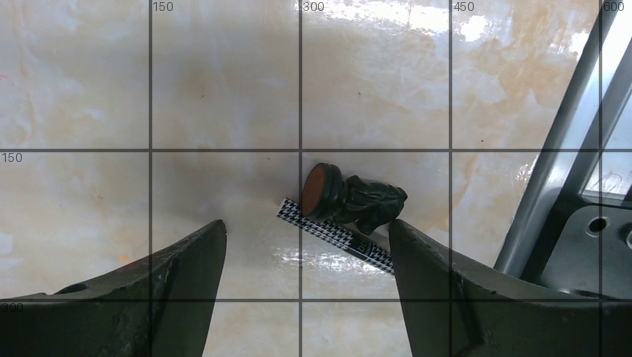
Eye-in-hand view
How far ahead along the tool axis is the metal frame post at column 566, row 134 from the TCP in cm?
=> About 2.0cm.
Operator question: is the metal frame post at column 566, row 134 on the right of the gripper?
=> Yep.
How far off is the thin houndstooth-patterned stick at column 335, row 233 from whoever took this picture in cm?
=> About 14.8cm.
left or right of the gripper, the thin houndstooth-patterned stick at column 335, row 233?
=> Right.
